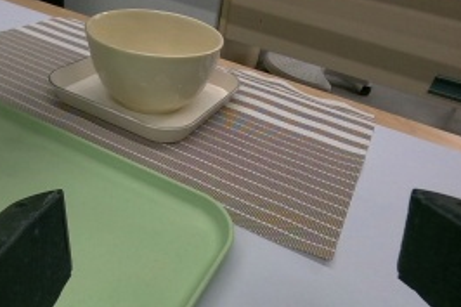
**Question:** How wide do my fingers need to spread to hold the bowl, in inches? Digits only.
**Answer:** 4.0

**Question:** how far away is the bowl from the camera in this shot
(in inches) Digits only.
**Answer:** 12.1

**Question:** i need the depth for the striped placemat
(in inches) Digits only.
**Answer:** 12.8

